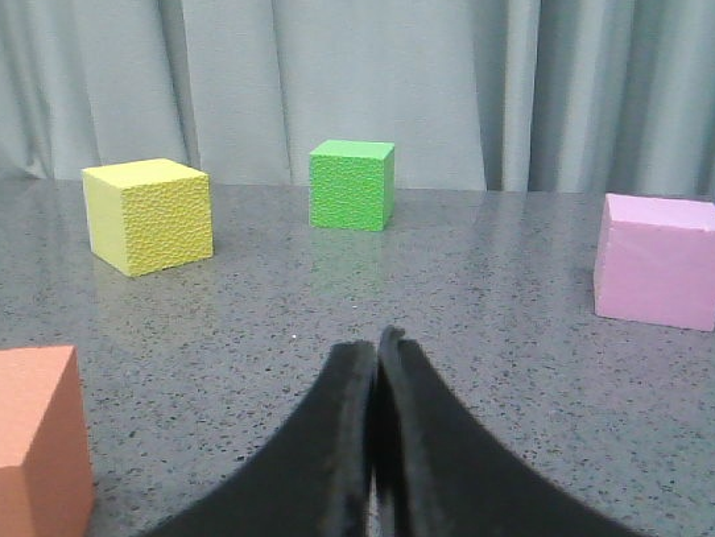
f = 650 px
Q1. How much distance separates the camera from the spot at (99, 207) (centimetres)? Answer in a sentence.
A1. The range from the camera to the spot at (99, 207) is 43.2 centimeters.

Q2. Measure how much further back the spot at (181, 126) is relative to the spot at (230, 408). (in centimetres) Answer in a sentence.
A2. Along the viewing axis, the spot at (181, 126) lies beyond the spot at (230, 408) by 35.5 centimeters.

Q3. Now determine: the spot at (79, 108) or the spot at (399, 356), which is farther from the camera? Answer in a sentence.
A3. Comparing how far the spot at (79, 108) and the spot at (399, 356) are from the camera, the farther is the spot at (79, 108).

